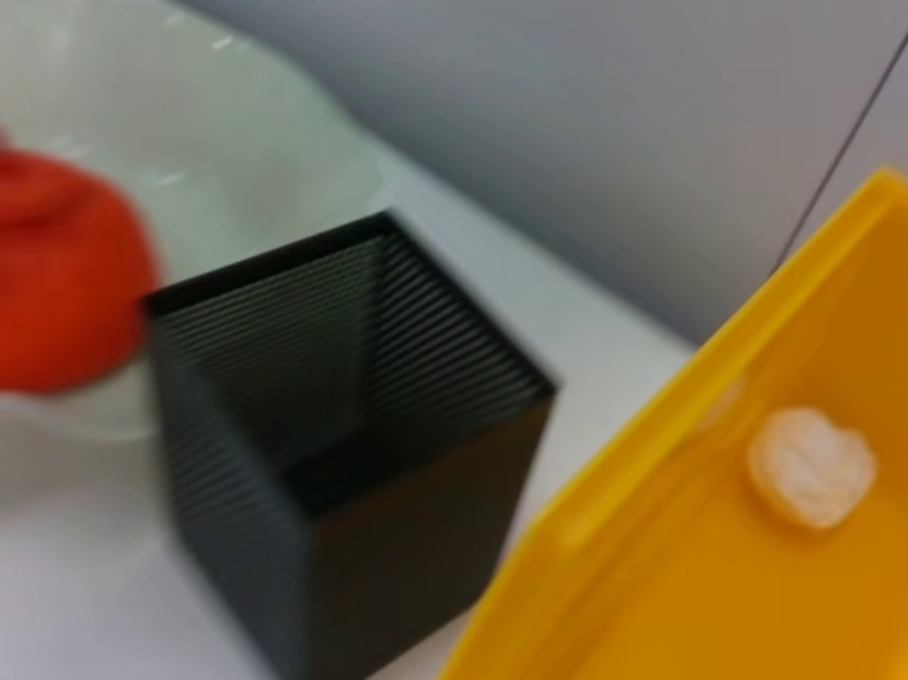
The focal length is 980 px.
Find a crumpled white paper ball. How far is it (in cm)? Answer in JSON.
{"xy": [811, 463], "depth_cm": 34.4}
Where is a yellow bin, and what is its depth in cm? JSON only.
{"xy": [683, 552], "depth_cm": 32.8}
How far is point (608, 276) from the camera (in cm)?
45.3
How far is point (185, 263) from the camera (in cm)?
36.4
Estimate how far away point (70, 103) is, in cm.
38.0
